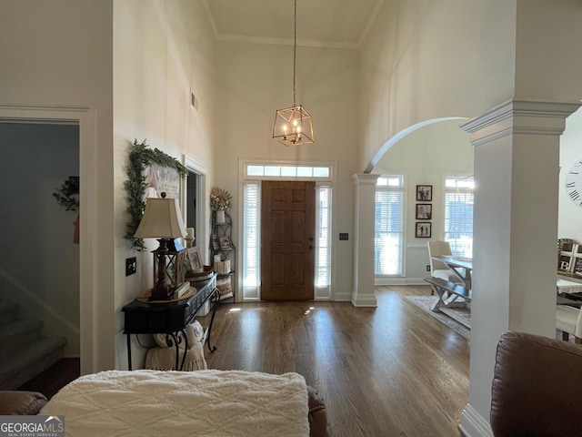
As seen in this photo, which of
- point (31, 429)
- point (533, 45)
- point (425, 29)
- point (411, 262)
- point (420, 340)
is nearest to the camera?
point (31, 429)

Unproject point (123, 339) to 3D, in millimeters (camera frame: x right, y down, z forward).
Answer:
(-1274, 915, 2004)

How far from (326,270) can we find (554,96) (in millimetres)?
3760

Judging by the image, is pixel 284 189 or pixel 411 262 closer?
pixel 284 189

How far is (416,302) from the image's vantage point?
15.5 ft

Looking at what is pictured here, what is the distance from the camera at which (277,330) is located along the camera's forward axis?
3.53 metres

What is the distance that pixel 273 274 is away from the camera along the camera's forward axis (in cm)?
473

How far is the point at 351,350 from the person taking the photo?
303 cm

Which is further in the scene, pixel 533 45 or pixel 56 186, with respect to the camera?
pixel 56 186

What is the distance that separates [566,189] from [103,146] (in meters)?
6.58

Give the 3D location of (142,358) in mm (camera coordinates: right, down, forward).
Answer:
(-1264, 1187, 2244)

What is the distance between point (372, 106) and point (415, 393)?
3.71m

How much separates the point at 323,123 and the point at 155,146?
123 inches

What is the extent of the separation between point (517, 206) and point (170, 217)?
7.49ft

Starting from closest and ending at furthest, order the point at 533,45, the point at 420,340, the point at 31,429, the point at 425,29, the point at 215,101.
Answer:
the point at 31,429, the point at 533,45, the point at 425,29, the point at 420,340, the point at 215,101

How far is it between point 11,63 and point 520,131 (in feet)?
10.9

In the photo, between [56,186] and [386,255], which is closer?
[56,186]

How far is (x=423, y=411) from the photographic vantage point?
6.89ft

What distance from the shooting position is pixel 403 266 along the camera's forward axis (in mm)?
5902

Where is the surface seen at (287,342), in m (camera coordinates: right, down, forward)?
(-0.04, 1.51, 3.20)

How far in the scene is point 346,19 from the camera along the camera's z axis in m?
4.08

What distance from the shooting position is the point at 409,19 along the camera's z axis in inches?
116

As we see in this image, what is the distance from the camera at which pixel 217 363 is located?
2750 millimetres
